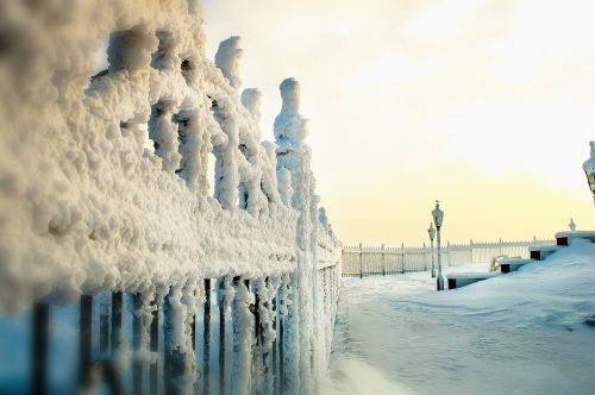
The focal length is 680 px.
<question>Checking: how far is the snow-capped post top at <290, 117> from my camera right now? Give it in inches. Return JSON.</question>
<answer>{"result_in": 102.9}</answer>
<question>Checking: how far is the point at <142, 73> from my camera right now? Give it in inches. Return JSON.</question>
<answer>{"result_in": 53.4}</answer>
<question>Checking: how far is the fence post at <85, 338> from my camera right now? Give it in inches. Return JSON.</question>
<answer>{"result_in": 49.6}</answer>
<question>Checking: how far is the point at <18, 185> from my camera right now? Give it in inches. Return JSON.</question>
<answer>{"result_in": 44.2}</answer>
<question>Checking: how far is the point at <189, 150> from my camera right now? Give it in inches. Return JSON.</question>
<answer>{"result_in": 61.2}</answer>
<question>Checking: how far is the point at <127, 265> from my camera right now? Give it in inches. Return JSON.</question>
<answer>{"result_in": 50.4}</answer>
